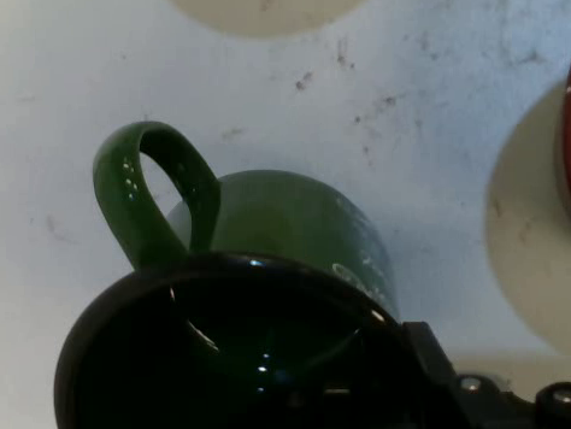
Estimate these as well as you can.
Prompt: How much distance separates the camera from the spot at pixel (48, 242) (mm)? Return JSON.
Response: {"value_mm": 280}

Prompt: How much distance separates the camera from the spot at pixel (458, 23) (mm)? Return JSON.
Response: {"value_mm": 239}

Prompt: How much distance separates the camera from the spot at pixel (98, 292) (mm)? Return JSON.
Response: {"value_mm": 276}

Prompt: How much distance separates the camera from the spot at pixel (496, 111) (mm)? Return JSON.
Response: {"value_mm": 237}

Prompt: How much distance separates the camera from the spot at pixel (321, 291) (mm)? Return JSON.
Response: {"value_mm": 142}

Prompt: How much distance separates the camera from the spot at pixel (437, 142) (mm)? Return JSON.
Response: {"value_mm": 242}

